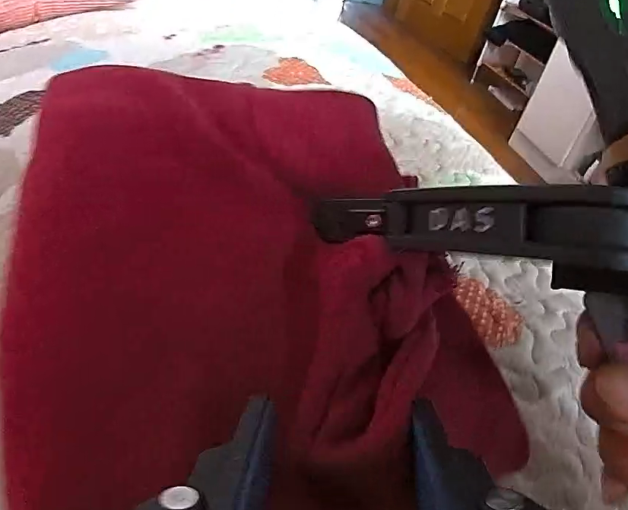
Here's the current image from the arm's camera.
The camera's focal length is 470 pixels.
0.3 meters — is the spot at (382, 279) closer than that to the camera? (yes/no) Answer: Yes
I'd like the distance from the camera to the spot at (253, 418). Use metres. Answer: 0.107 meters
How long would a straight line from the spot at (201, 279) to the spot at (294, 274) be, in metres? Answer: 0.034 meters
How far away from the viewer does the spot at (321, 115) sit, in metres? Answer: 0.218 meters
